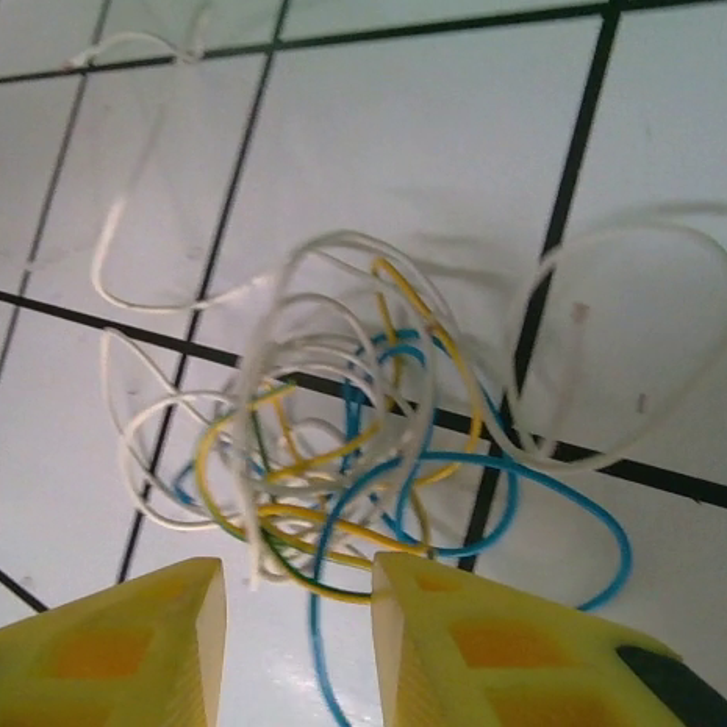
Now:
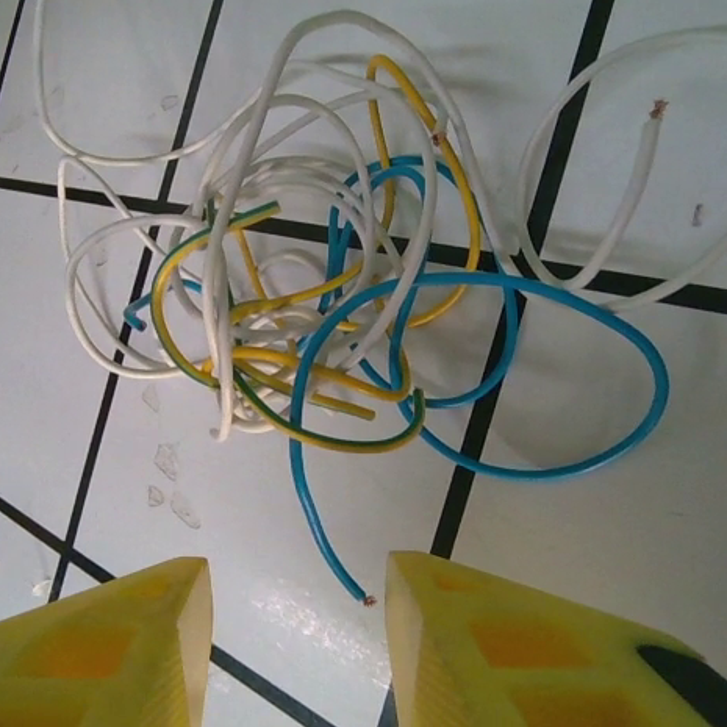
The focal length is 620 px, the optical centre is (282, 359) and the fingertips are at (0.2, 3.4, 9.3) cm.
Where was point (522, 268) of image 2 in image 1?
[512, 439]
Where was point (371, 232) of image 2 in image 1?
[382, 398]
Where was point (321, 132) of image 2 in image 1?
[333, 315]
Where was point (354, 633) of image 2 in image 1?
out of view
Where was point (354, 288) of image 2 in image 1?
[371, 451]
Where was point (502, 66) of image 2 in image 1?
[483, 253]
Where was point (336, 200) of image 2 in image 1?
[349, 371]
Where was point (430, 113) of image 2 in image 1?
[425, 306]
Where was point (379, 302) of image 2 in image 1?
[390, 472]
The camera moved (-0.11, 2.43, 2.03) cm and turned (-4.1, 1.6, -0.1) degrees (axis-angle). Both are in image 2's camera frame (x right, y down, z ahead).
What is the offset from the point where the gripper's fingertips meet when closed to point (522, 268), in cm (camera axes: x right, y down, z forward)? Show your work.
Same point in image 1: (512, 439)
Lens distortion: small
Without the rotation = (512, 439) rotated by (4.1, -1.6, 0.1) degrees = (491, 394)
Disparity in y = 394 - 268 = 126 px
Pixels from centre = 394 - 359 = 35 px
Depth = (focal length × move down - pixels from centre × move ahead) / disparity = (620 × 2.43 - 35 × 2.03) / 126 = (1506.6 - 71.05) / 126 = 1435.55 / 126 = 11.4 cm
Right of the camera = (x - centre x) × depth / focal length = (522 - 282) × 11.4 / 620 = 4.4 cm
Down from the camera = (y - centre y) × depth / focal length = (268 - 359) × 11.4 / 620 = -1.7 cm
Offset = (right, down, depth) - fingertips = (4.4, -1.7, 11.4) - (0.2, 3.4, 9.3) = (4.2, -5.1, 2.1) cm
Would the fingertips close on that exact spot? no
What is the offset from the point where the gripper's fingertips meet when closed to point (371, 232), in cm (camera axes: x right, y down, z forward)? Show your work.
Same point in image 1: (382, 398)
Lens distortion: small
Without the rotation = (382, 398) rotated by (4.1, -1.6, 0.1) degrees = (364, 354)
Disparity in y = 354 - 232 = 122 px
Pixels from centre = 354 - 359 = -5 px
Depth = (focal length × move down - pixels from centre × move ahead) / disparity = (620 × 2.43 - (-5) × 2.03) / 122 = (1506.6 - (-10.15)) / 122 = 1516.75 / 122 = 12.4 cm
Right of the camera = (x - centre x) × depth / focal length = (371 - 282) × 12.4 / 620 = 1.8 cm
Down from the camera = (y - centre y) × depth / focal length = (232 - 359) × 12.4 / 620 = -2.5 cm
Offset = (right, down, depth) - fingertips = (1.8, -2.5, 12.4) - (0.2, 3.4, 9.3) = (1.6, -5.9, 3.1) cm
Would the fingertips close on that exact spot? no
